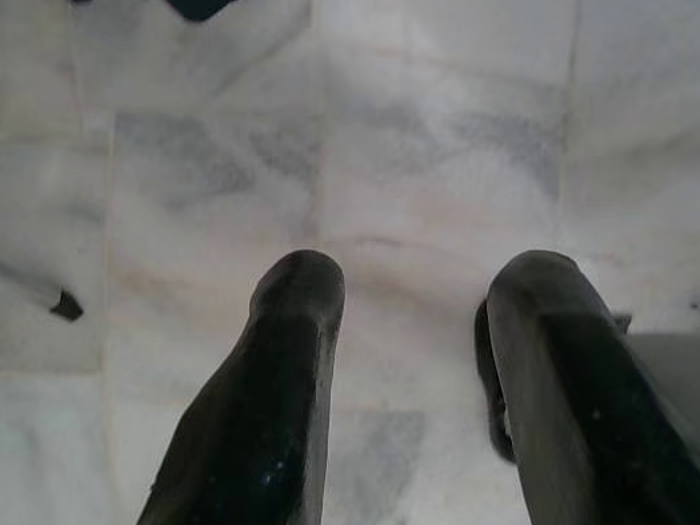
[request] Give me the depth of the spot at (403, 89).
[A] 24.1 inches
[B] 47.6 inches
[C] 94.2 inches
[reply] A
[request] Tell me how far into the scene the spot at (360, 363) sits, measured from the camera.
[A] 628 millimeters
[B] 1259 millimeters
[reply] A
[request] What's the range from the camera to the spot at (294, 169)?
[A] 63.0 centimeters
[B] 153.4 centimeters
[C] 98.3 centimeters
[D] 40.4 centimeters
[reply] A
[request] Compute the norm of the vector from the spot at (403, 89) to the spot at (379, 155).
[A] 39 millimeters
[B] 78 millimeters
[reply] B
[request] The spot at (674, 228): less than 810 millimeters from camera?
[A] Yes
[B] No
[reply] A
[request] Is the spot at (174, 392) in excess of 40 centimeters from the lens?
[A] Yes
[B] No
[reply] A
